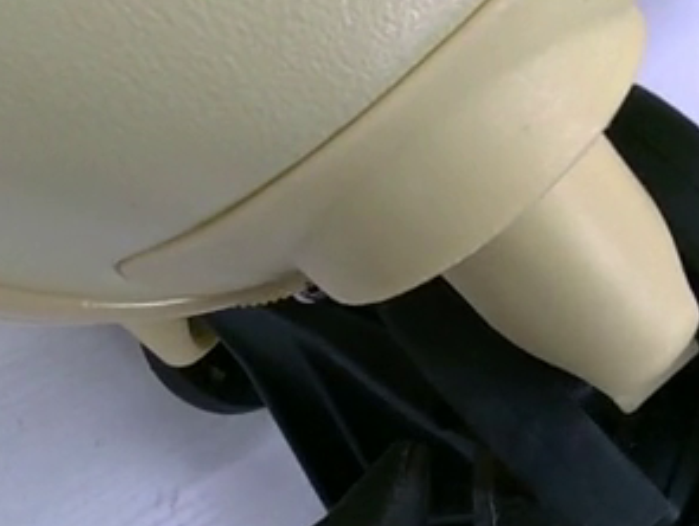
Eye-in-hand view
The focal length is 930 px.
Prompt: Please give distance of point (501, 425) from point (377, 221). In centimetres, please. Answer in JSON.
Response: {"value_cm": 5.2}

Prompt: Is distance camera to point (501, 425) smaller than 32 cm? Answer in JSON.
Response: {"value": true}

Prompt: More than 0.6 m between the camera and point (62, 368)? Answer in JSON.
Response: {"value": false}

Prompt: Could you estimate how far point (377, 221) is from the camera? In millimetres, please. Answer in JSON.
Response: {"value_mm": 111}

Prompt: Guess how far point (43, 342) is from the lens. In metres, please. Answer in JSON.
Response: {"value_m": 0.271}

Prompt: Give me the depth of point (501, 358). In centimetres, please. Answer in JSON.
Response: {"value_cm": 14.7}

